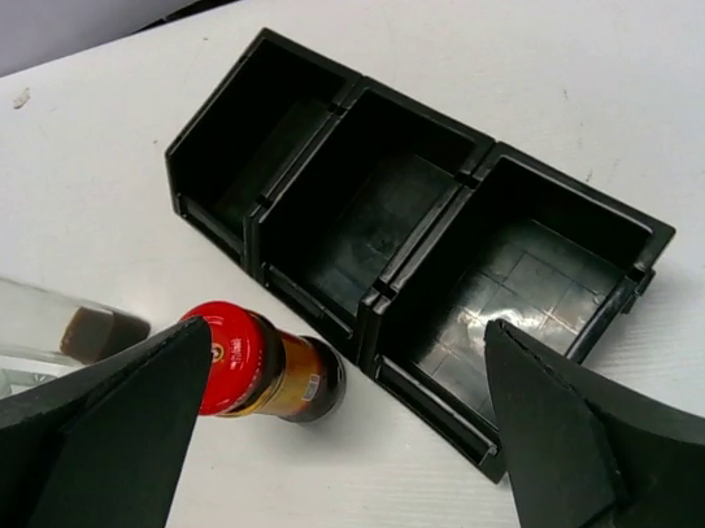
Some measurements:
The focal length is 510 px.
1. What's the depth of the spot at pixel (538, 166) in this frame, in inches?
12.4 in, roughly.
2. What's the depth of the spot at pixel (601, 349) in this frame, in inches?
13.4 in, roughly.
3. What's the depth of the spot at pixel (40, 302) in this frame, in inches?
16.0 in, roughly.
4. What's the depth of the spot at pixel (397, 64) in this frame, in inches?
18.9 in, roughly.
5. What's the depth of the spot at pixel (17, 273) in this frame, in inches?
22.9 in, roughly.
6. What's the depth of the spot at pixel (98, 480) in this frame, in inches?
3.5 in, roughly.
